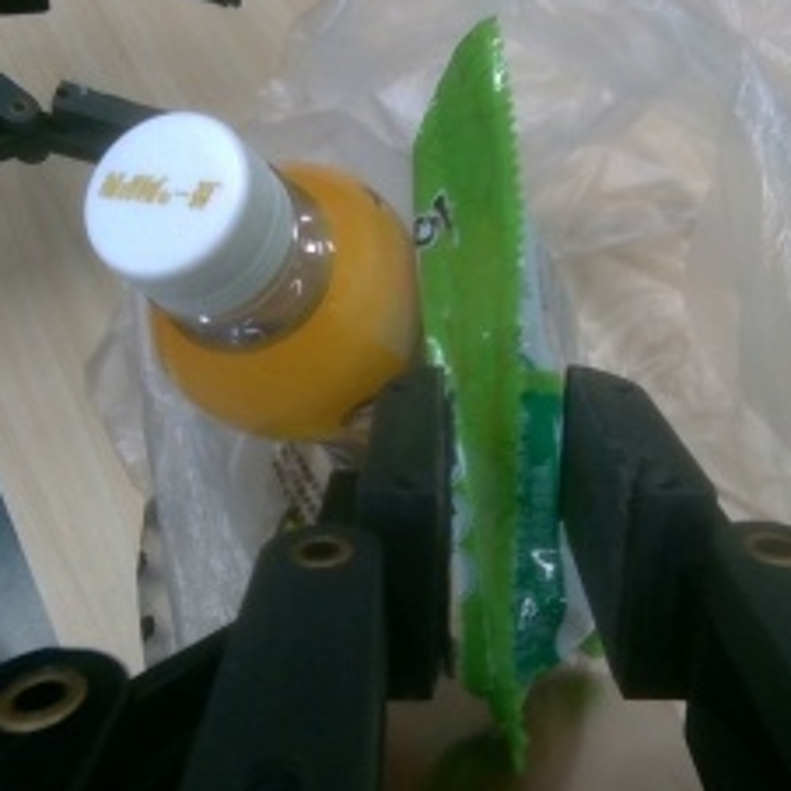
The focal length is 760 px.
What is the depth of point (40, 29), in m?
0.368
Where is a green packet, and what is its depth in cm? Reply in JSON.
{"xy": [491, 351], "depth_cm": 9.3}
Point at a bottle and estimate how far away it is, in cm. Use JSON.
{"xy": [264, 257], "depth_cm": 12.9}
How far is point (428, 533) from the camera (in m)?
0.075
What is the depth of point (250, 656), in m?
0.057
